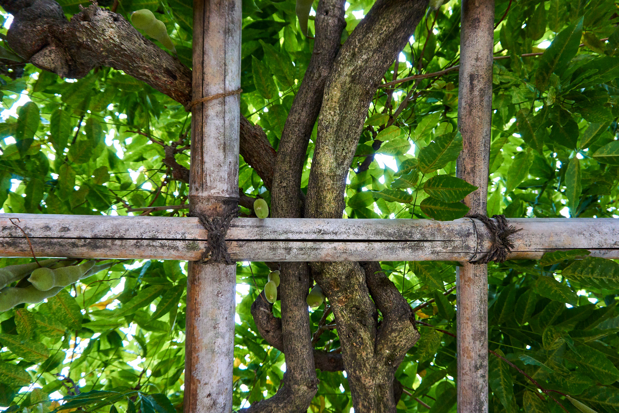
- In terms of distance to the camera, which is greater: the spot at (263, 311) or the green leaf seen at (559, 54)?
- The spot at (263, 311).
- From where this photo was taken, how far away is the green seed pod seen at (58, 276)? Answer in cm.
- Approx. 48.3 centimetres.
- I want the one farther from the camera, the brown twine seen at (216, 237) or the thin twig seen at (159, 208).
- The thin twig.
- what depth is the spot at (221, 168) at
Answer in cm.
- Approx. 50.9 centimetres.
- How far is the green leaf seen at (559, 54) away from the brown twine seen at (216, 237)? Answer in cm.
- Approx. 42.9 centimetres.
